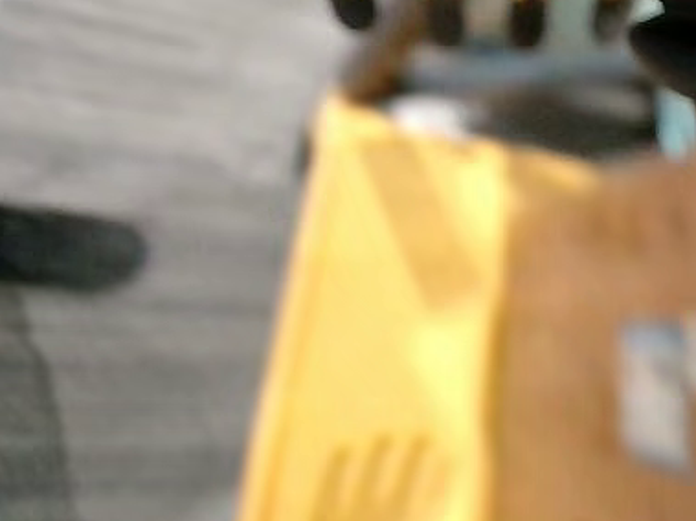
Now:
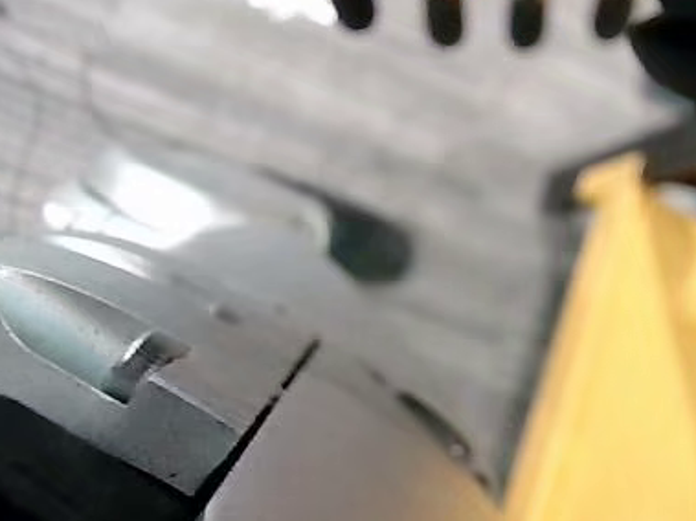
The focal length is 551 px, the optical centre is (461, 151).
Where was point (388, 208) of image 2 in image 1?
[109, 203]
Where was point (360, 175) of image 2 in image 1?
[67, 173]
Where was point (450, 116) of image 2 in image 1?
[175, 91]
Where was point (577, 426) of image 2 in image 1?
[291, 377]
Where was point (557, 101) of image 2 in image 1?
[301, 59]
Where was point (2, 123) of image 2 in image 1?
out of view
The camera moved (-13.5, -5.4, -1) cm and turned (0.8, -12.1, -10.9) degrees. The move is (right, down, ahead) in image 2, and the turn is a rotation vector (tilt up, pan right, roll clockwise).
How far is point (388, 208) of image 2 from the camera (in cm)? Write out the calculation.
In image 1: (109, 203)
Lens distortion: small
Without the rotation = (109, 203) rotated by (-0.8, 12.1, 10.9) degrees = (251, 155)
Disparity in x = 251 - 388 = -137 px
Pixels from centre = 251 - 461 = -210 px
Depth = (focal length * move right - pixels from centre * move ahead) / disparity = (551 * (-13.5) - (-210) * (-1)) / (-137) = (-7438.5 - 210) / (-137) = -7648.5 / (-137) = 55.8 cm
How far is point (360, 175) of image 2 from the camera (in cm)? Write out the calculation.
In image 1: (67, 173)
Lens distortion: small
Without the rotation = (67, 173) rotated by (-0.8, 12.1, 10.9) degrees = (223, 122)
Disparity in x = 223 - 360 = -137 px
Pixels from centre = 223 - 461 = -238 px
Depth = (focal length * move right - pixels from centre * move ahead) / disparity = (551 * (-13.5) - (-238) * (-1)) / (-137) = (-7438.5 - 238) / (-137) = -7676.5 / (-137) = 56.0 cm
